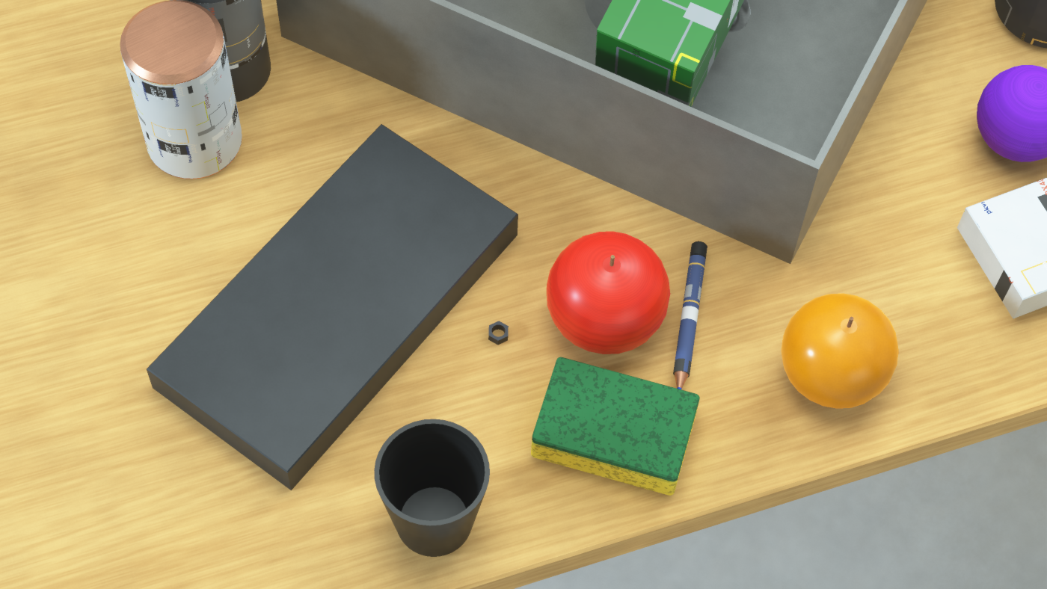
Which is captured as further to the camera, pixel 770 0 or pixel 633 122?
pixel 770 0

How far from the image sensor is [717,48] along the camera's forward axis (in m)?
1.280

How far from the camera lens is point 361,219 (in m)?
1.273

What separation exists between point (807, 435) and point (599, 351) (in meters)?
0.145

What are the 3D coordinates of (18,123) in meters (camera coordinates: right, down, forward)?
(-0.353, -0.119, 1.338)

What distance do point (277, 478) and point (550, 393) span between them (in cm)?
18.1

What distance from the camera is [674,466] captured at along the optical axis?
1194mm

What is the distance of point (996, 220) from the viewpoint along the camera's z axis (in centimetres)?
128.6

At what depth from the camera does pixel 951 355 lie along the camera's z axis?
1.268 meters

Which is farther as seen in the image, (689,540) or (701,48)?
(689,540)

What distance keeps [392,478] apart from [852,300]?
0.311 m

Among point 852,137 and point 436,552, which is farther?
point 852,137

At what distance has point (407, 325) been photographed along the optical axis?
4.054 feet

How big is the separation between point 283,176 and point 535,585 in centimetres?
69.5

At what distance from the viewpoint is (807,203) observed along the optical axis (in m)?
1.230

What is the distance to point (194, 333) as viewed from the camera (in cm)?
122.9

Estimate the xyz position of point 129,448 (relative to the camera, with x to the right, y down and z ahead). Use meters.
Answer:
(-0.252, 0.098, 1.222)
